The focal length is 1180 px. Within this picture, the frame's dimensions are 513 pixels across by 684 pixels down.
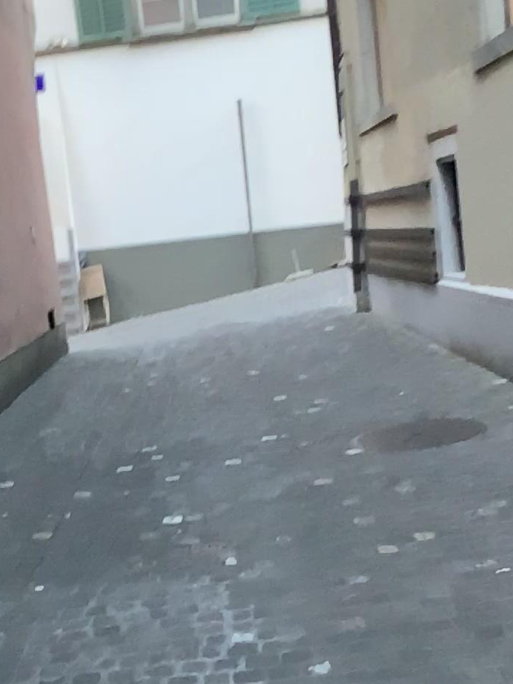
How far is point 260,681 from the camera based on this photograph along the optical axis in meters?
3.39

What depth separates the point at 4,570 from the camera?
4.72 meters

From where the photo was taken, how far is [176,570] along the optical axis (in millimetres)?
4502

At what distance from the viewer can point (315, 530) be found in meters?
4.77

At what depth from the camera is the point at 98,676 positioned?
3.55 meters

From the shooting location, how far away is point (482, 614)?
12.0ft
